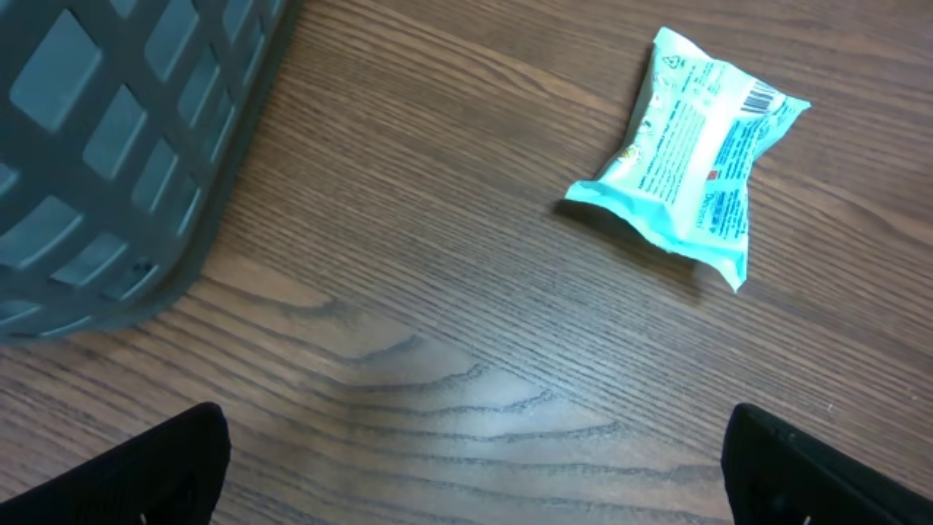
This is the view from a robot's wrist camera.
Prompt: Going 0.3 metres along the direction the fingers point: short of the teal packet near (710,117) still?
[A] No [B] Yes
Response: A

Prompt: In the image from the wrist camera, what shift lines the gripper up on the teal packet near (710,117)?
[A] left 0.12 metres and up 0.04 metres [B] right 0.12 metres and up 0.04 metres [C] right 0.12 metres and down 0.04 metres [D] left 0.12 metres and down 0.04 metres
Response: B

